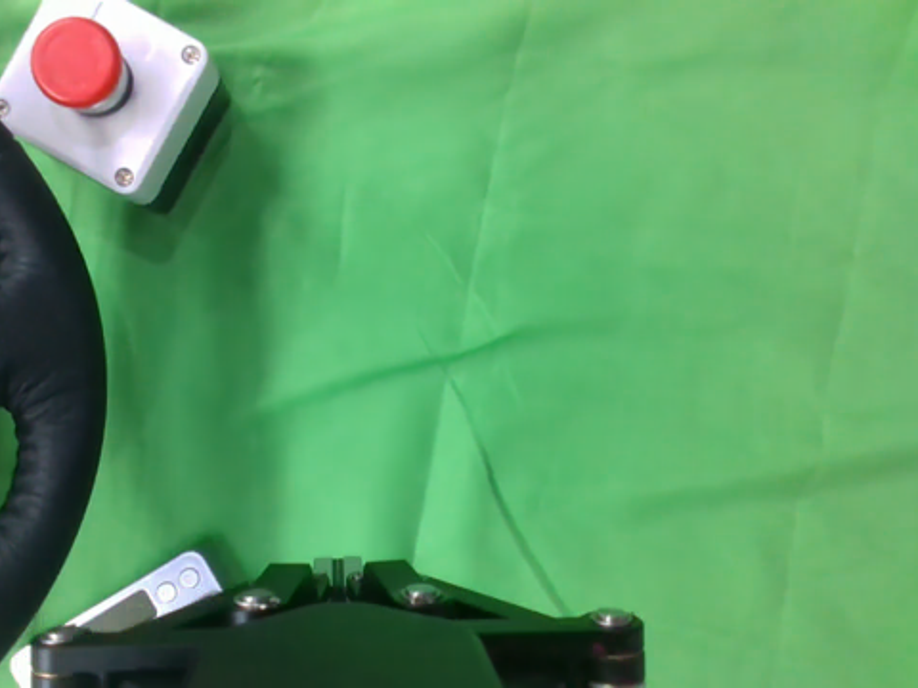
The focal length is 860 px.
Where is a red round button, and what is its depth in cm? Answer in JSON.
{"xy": [109, 96], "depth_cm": 33.3}
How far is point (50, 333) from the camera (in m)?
0.33
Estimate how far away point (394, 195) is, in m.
0.42
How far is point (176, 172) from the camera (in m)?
0.41
